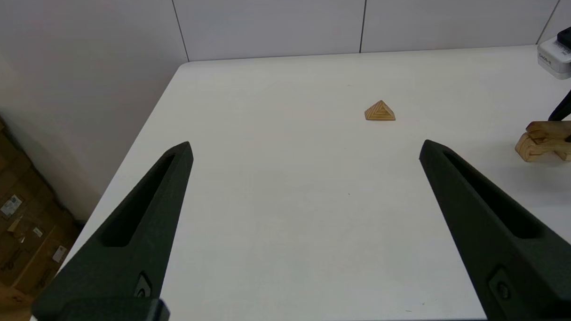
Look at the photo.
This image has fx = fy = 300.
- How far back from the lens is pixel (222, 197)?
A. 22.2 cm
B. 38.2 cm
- B
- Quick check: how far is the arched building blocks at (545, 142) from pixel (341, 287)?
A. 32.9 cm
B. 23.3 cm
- A
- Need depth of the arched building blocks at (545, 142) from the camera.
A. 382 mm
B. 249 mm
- A
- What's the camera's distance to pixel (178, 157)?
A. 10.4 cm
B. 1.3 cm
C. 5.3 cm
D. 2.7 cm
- A
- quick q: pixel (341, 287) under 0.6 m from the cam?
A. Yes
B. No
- A
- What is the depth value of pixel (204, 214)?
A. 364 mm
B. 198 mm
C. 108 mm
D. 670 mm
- A
